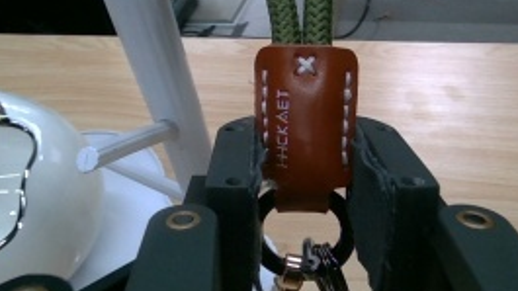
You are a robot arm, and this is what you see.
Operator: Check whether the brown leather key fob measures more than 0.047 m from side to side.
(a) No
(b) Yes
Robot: a
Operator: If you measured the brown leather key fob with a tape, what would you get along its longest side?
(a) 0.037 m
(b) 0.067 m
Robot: a
